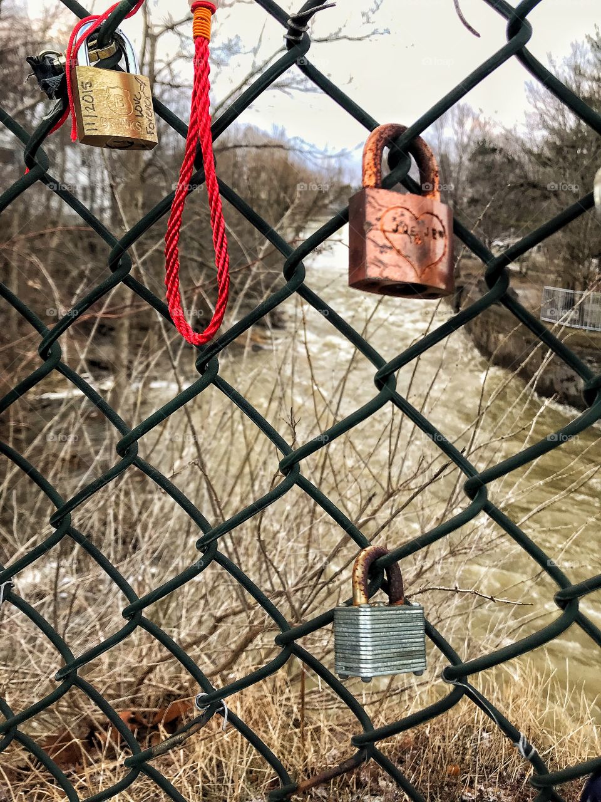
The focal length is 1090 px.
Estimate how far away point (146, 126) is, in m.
0.48
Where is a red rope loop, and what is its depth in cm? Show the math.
Position in the image: (213, 198)
Opposite edges: (194, 345), (203, 3)
Apparent size = √((203 - 194)² + (345 - 3)²) = 342 px
Actual size ≈ 14.1 cm
Distance from the camera = focal length · actual size / apparent size = 1090 · 14.1 / 342 = 44.9 cm
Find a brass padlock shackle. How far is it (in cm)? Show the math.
Position in the image: (412, 148)
Opposite edges: (365, 143), (439, 177)
Apparent size = √((439 - 365)² + (177 - 143)²) = 81 px
Actual size ≈ 3.2 cm
Distance from the camera = focal length · actual size / apparent size = 1090 · 3.2 / 81 = 43.1 cm
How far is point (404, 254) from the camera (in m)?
0.43
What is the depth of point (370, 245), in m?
0.43
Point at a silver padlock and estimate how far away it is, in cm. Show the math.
Position in the image: (377, 628)
Opposite edges: (374, 546), (380, 676)
Apparent size = √((380 - 374)² + (676 - 546)²) = 130 px
Actual size ≈ 5.5 cm
Distance from the camera = focal length · actual size / apparent size = 1090 · 5.5 / 130 = 46.1 cm
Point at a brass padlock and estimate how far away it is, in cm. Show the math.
Position in the image: (400, 228)
Opposite edges: (389, 125), (408, 297)
Apparent size = √((408 - 389)² + (297 - 125)²) = 173 px
Actual size ≈ 6.8 cm
Distance from the camera = focal length · actual size / apparent size = 1090 · 6.8 / 173 = 42.8 cm
